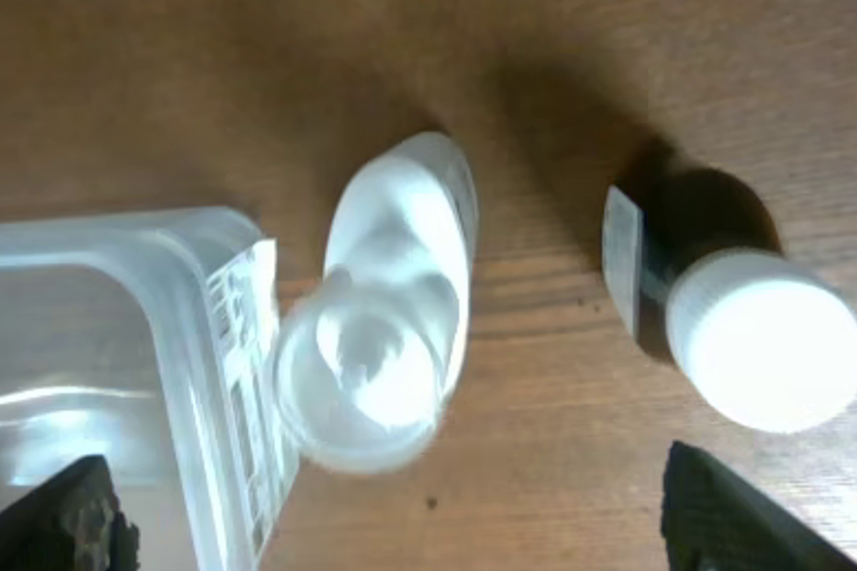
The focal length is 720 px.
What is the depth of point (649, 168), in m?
0.23
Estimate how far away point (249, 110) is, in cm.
25.4
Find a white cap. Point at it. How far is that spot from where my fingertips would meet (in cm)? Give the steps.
Where the fingertips would meet: at (359, 496), depth ~ 9.5 cm
White cap: at (770, 343), depth ~ 12.8 cm
Forward = object depth - fingertip depth = 12.8 - 9.5 = 3.3 cm
Right of the fingertips ~ 7.4 cm
Down from the fingertips ~ -1.5 cm
Straight-line distance = sqrt(forward**2 + right**2 + down**2) = sqrt(3.3**2 + 7.4**2 + (-1.5)**2) = 8.2 cm
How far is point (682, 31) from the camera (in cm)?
22.1
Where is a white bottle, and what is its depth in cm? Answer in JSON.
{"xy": [370, 359], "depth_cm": 11.4}
